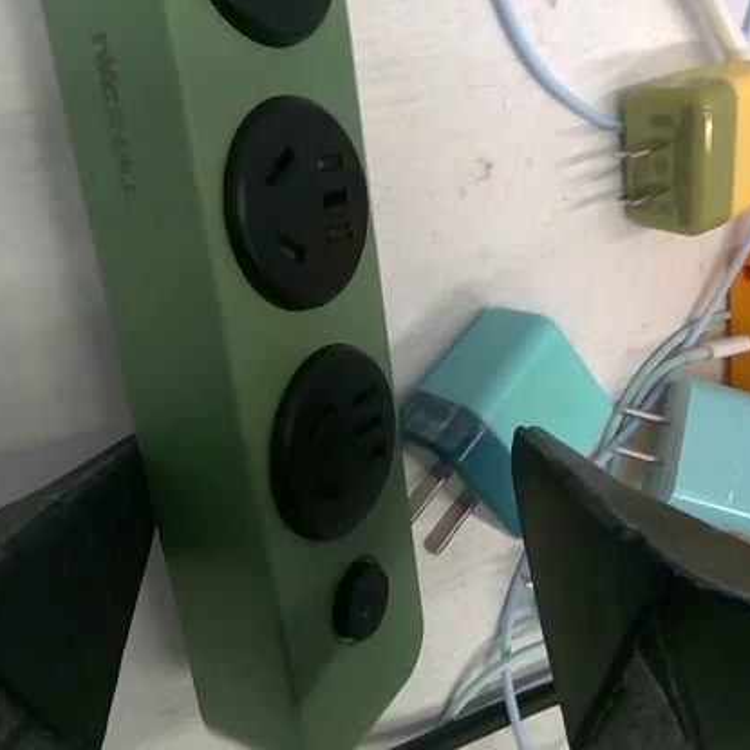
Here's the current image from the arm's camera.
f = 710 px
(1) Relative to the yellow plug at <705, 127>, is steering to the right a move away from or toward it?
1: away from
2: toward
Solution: 2
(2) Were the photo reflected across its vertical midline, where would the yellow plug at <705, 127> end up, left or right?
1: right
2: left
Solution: 2
